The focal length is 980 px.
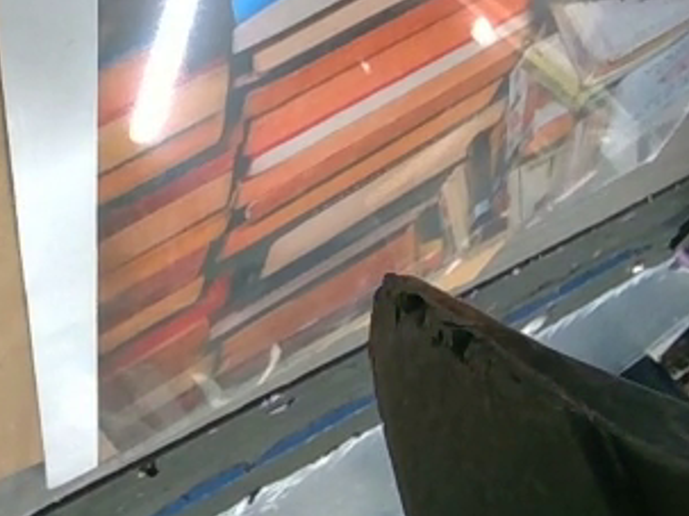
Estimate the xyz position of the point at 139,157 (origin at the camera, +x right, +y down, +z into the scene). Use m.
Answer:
(-0.037, -0.018, 0.177)

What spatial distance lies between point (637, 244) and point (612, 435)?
1.675 ft

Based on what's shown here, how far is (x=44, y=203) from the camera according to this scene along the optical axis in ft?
0.550

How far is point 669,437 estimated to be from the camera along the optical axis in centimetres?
9.2

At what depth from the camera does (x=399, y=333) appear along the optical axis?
0.455ft

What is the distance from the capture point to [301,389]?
0.386 m

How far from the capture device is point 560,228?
444 millimetres

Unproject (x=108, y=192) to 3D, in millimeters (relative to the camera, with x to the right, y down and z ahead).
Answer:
(-43, -12, 178)

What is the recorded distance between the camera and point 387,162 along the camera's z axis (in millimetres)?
255

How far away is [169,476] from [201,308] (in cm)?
13.2

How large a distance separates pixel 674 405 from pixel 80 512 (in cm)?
26.8

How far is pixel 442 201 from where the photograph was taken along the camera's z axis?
1.005 feet

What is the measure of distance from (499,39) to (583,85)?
0.074 m

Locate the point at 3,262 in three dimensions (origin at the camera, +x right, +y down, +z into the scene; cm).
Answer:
(-6.2, 0.1, 17.3)

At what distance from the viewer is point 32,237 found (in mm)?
173

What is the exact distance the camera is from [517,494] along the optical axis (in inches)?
4.13
